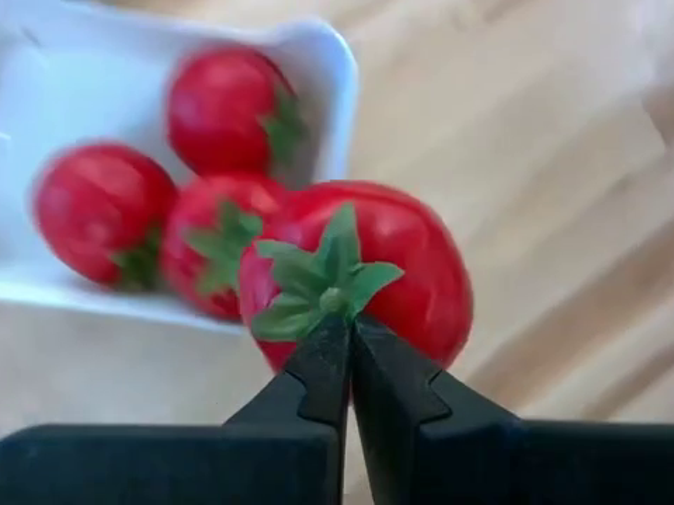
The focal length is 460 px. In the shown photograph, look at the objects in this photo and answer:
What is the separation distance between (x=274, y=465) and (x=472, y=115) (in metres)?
0.291

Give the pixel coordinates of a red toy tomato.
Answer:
(371,288)

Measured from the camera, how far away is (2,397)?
9.62 inches

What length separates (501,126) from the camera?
29.6 cm

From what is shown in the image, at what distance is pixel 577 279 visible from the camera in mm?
307

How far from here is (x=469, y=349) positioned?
295mm

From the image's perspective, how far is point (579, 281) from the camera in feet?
1.009

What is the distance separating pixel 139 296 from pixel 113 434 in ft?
0.634

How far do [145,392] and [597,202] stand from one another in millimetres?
310

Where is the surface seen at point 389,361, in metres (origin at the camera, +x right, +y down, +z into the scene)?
(0.009, 0.018, 0.077)

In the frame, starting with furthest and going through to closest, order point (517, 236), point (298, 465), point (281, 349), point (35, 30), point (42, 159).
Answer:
point (517, 236)
point (42, 159)
point (35, 30)
point (281, 349)
point (298, 465)

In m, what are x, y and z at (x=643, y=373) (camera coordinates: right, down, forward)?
(0.207, 0.082, 0.317)

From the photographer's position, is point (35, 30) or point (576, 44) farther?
point (576, 44)

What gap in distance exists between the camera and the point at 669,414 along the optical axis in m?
0.322

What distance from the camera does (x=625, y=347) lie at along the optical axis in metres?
0.315

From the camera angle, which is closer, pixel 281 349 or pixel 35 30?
pixel 281 349

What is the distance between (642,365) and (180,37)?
1.156 ft

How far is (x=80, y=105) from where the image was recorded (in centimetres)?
24.5

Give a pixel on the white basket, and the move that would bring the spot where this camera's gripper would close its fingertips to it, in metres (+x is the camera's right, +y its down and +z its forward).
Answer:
(327, 63), offset (-0.008, -0.103, 0.091)
